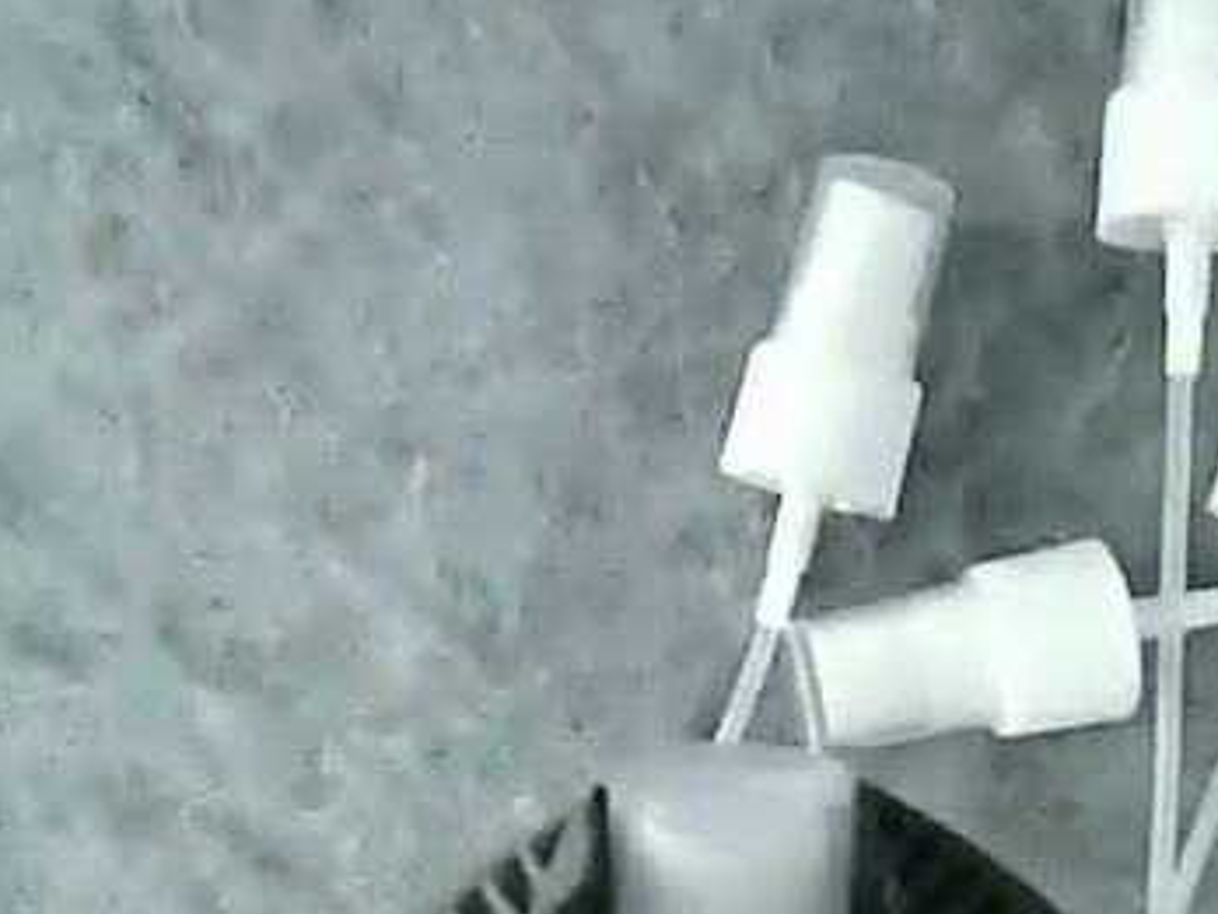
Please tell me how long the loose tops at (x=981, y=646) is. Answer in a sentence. I'd say 38 mm.
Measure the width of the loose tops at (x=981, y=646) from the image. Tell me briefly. Roughly 18 mm.
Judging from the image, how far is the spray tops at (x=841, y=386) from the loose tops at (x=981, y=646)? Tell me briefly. Roughly 34 mm in a straight line.
